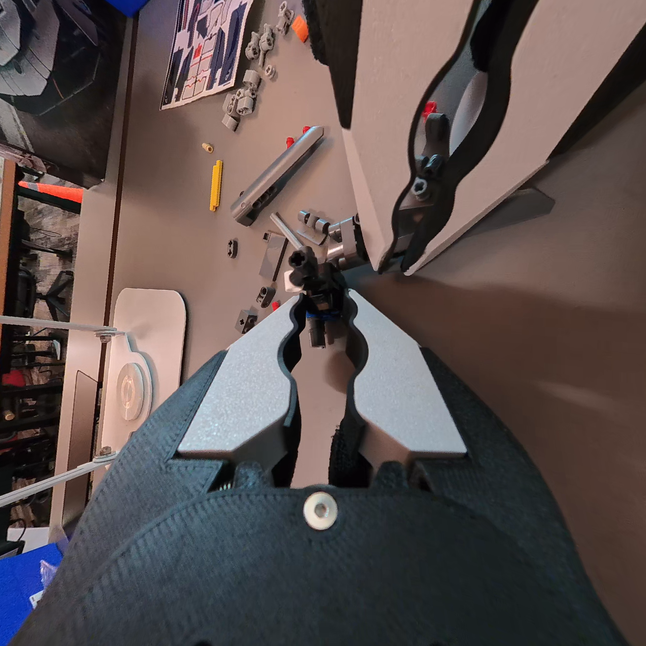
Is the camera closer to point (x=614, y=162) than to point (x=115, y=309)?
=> yes
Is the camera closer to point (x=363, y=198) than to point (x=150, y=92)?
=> yes
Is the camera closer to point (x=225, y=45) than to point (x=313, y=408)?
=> no
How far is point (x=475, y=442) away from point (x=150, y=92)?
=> 47.8 centimetres
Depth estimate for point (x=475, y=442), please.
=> 6.5 centimetres
